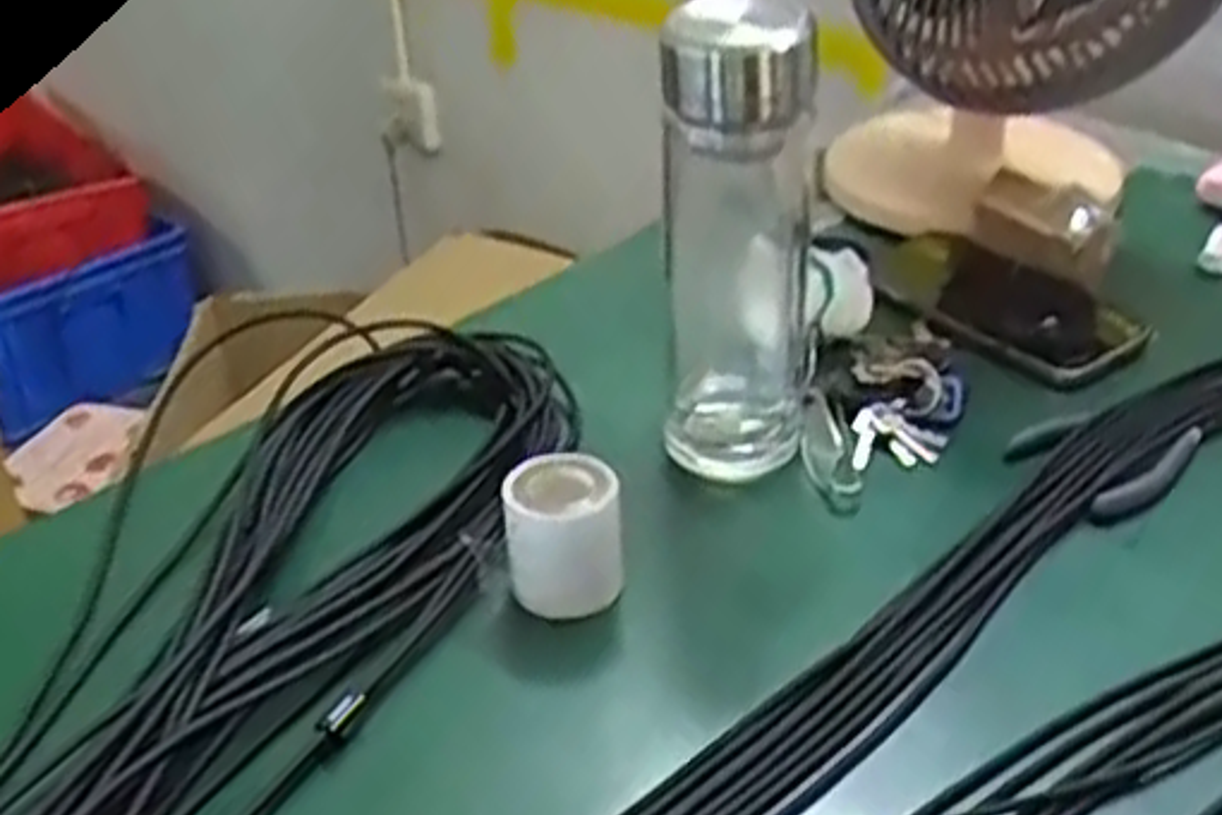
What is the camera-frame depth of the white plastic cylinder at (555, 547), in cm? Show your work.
Edges: (561, 452), (561, 620)
Real size parallel to the image plane ≈ 6.9 cm
Size in pixels = 620 − 452 = 168 px
Focal length ≈ 1390 px
Depth = focal length × real size / size in pixels = 1390 × 6.9 / 168 = 57.1 cm
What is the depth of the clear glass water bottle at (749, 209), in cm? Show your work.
Edges: (737, 0), (737, 481)
Real size parallel to the image plane ≈ 22.2 cm
Size in pixels = 481 − 0 = 481 px
Depth = focal length × real size / size in pixels = 1390 × 22.2 / 481 = 64.2 cm
